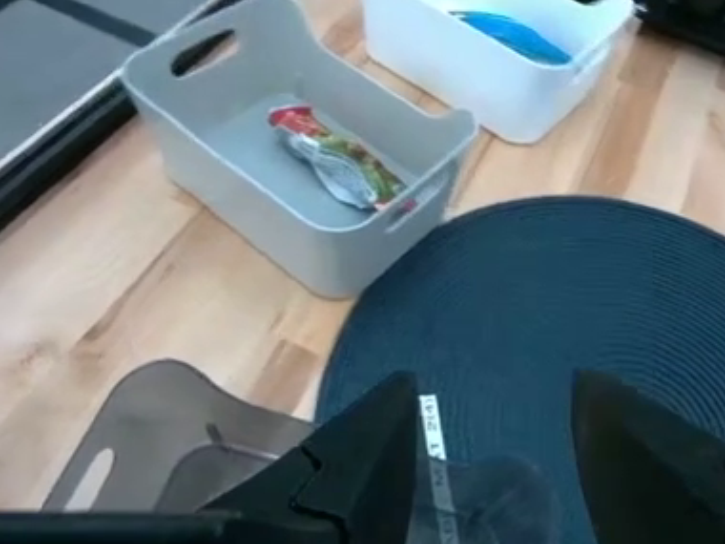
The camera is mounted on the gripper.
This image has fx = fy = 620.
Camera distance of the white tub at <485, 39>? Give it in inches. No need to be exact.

17 in

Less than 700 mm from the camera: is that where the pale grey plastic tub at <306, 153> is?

yes

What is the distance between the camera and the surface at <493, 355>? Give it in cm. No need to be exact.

38 cm

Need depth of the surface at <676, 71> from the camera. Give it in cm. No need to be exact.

56 cm

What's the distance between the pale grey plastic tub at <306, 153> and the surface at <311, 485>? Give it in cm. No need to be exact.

40 cm

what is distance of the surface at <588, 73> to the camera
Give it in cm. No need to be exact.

48 cm

